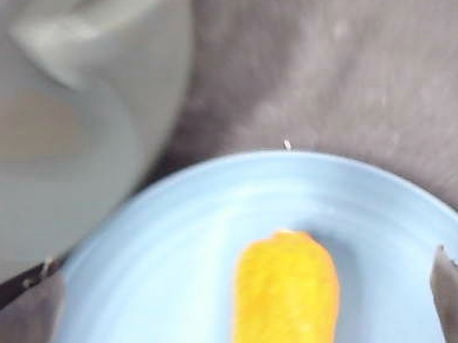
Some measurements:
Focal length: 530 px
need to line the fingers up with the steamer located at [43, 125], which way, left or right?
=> left
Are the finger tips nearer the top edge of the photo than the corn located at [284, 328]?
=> yes
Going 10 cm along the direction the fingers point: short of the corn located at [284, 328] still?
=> no
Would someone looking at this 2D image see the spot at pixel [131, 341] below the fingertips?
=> yes
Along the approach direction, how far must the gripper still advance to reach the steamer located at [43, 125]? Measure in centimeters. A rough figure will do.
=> 5
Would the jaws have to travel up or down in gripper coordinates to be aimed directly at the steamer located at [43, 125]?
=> up
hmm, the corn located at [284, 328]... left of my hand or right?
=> right
